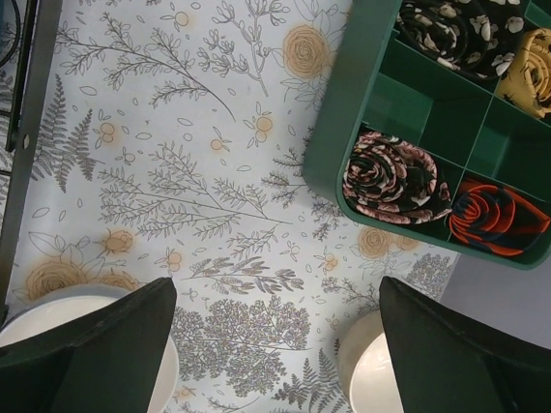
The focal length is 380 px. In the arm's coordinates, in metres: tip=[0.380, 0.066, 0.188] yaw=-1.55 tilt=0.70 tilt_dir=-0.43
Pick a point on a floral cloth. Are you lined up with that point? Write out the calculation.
Floral cloth: pixel (471, 36)
Spot straight below the gripper: (204, 209)
Error right in the image ≈ 0.204 m
Error up in the image ≈ 0.134 m
Image right, in the arm's axes = (cos(yaw), sin(yaw)) = (cos(-1.55), sin(-1.55)) = (0.021, -1.000)
Image up, in the arm's axes = (-sin(yaw), cos(yaw)) = (1.000, 0.021)
Move = error right × image right + error up × image up = 0.204 × (0.021, -1.000) + 0.134 × (1.000, 0.021) = (0.138, -0.201) m
Target = tip + move = (0.380, 0.066) + (0.138, -0.201) = (0.518, -0.135) m
Distance to move = √(0.138² + (-0.201)²) = 0.244 m
Lined up (within 0.02 m)? 0.244 ≥ 0.02, so no
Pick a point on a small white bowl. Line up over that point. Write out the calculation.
Small white bowl: pixel (368, 382)
Spot straight below the gripper: (204, 209)
Error right in the image ≈ 0.156 m
Error up in the image ≈ -0.189 m
Image right, in the arm's axes = (cos(yaw), sin(yaw)) = (cos(-1.55), sin(-1.55)) = (0.021, -1.000)
Image up, in the arm's axes = (-sin(yaw), cos(yaw)) = (1.000, 0.021)
Move = error right × image right + error up × image up = 0.156 × (0.021, -1.000) + (-0.189) × (1.000, 0.021) = (-0.186, -0.160) m
Target = tip + move = (0.380, 0.066) + (-0.186, -0.160) = (0.194, -0.094) m
Distance to move = √((-0.186)² + (-0.160)²) = 0.245 m
Lined up before the move (within 0.02 m)? 0.245 ≥ 0.02, so no
